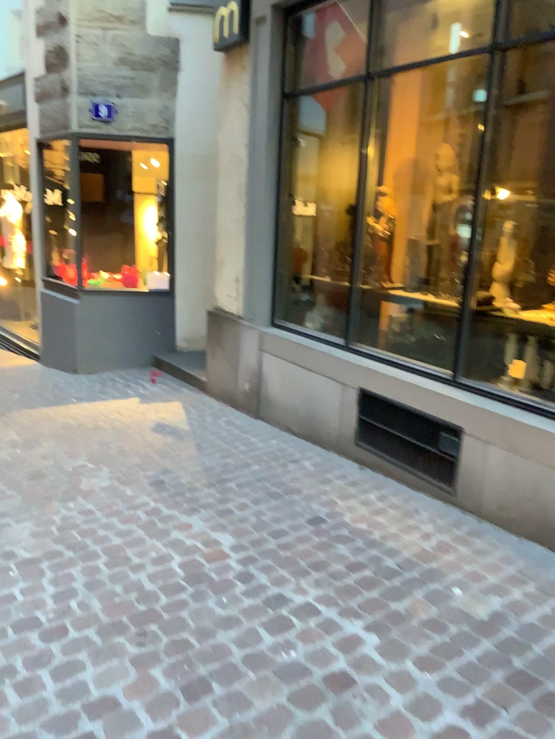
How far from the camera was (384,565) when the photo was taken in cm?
239

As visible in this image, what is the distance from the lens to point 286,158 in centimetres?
405

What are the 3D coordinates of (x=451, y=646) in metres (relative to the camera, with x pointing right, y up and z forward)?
(0.54, -0.88, 1.91)

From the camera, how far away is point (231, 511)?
2.92 meters

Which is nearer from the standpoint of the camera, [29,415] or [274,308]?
[274,308]

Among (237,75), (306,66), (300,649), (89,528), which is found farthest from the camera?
(237,75)

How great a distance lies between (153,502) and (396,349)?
5.17ft

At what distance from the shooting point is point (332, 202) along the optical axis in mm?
4195

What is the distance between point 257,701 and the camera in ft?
5.54

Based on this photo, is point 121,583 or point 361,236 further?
point 361,236

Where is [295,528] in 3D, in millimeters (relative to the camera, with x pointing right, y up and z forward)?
(82, -738, 2725)

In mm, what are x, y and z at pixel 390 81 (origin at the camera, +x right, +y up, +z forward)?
(747, 1843, 4047)

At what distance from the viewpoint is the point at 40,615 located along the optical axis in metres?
2.10

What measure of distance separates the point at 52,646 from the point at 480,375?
2178 mm

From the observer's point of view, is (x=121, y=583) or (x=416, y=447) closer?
(x=121, y=583)

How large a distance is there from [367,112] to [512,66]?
102 centimetres

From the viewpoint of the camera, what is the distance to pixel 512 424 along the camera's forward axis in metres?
2.60

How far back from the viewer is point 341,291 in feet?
13.0

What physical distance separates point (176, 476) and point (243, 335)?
4.68 ft

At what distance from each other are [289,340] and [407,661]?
2442mm

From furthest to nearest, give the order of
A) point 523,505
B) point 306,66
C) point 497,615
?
point 306,66 > point 523,505 > point 497,615

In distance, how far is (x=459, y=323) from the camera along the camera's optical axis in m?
2.96

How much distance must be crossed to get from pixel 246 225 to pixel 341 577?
2714 millimetres
